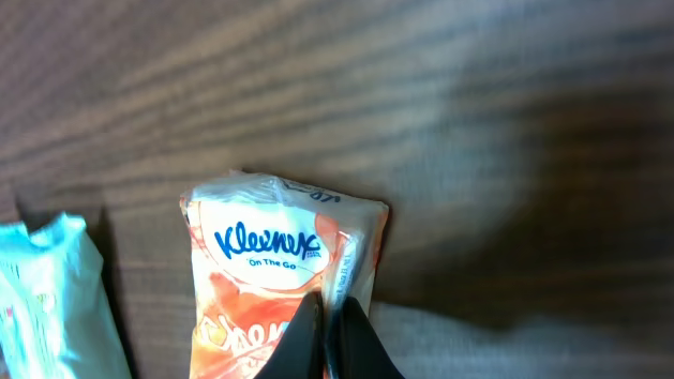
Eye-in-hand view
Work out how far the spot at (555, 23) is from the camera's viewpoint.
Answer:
2.8 inches
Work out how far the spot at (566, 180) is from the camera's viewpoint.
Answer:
3.0 inches
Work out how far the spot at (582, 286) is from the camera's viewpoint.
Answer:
3.2 inches
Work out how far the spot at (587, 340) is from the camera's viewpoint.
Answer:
3.3 inches
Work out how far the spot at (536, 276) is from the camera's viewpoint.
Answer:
3.3 inches
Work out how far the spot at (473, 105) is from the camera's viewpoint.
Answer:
3.2 inches
